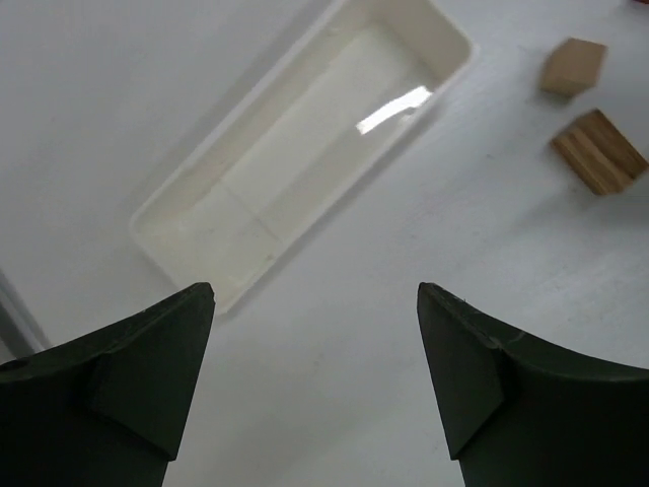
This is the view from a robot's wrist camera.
If you stood where the camera is, facing the same way, which way, left or right, would you turn your head to look straight at the striped block near (600, 152)? Answer: right
I want to add a text label beside the small tan block near (573, 65) on its side away from the gripper. Should it go to the left or right of the small tan block near (573, 65)? Answer: right
Cropping away the upper part of the picture bit by bit, which of the small tan block near (573, 65) or the striped block near (600, 152) is the last to remain? Answer: the striped block
If the gripper shifted slightly right, as seen from its camera, would its distance to the striped block near (600, 152) become larger or smaller? Answer: smaller
Which way should the gripper move sideways to back away from the small tan block near (573, 65), left or right, from the camera's view? Answer: left
